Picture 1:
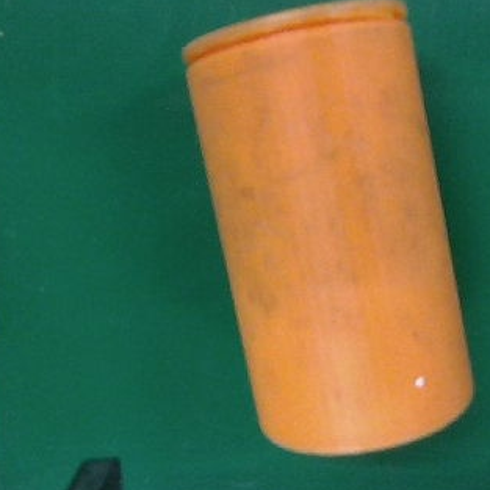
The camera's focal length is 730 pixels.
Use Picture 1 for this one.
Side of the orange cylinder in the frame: right.
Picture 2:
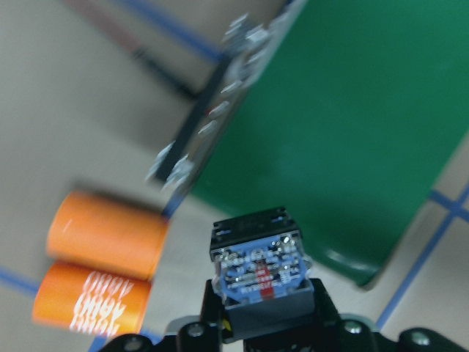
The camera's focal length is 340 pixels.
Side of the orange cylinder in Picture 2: left.
